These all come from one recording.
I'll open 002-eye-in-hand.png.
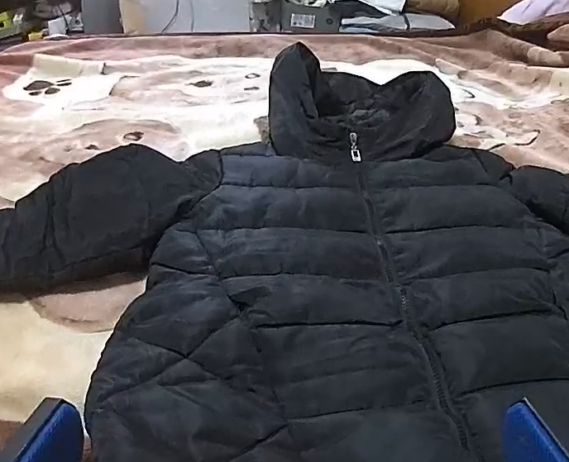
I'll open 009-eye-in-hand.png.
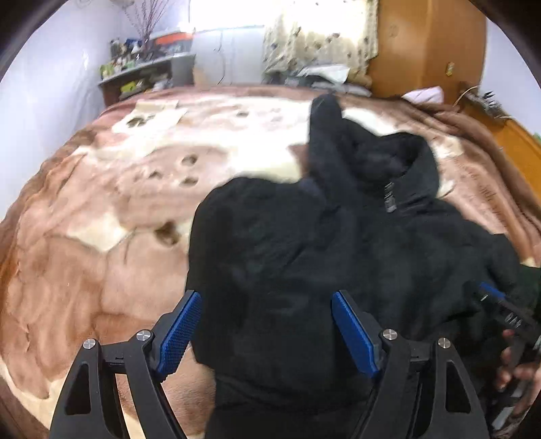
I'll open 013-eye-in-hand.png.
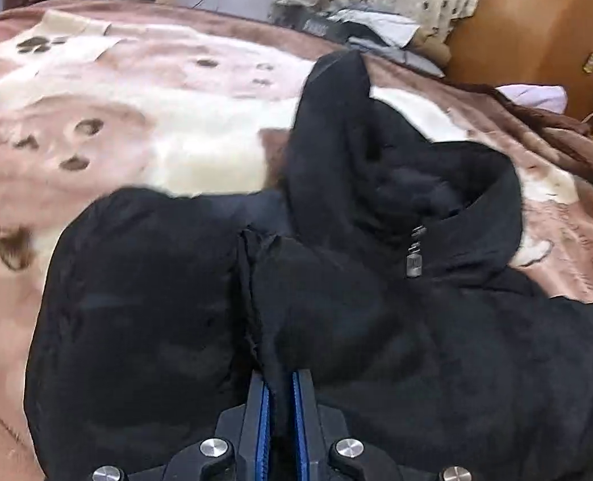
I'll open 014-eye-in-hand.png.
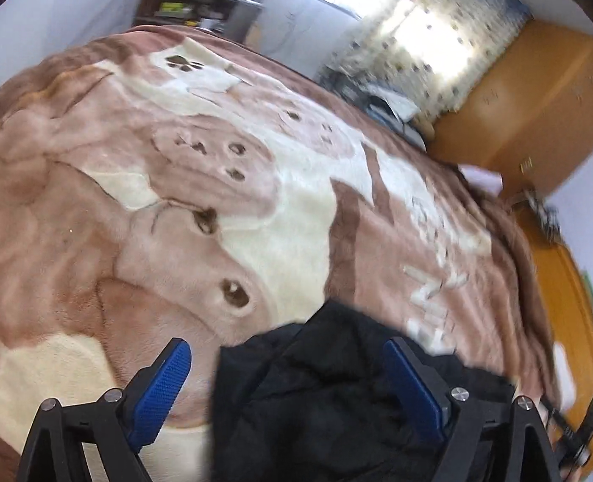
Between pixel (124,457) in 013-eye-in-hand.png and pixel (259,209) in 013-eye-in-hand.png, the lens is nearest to pixel (124,457) in 013-eye-in-hand.png.
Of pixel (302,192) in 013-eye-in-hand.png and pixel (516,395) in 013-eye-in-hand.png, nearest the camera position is pixel (516,395) in 013-eye-in-hand.png.
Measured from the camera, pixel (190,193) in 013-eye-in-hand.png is 0.313 m away.
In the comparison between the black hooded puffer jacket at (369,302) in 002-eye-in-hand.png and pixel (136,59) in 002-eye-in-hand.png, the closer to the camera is the black hooded puffer jacket at (369,302) in 002-eye-in-hand.png.
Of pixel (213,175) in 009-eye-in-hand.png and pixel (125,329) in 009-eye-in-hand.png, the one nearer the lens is pixel (125,329) in 009-eye-in-hand.png.
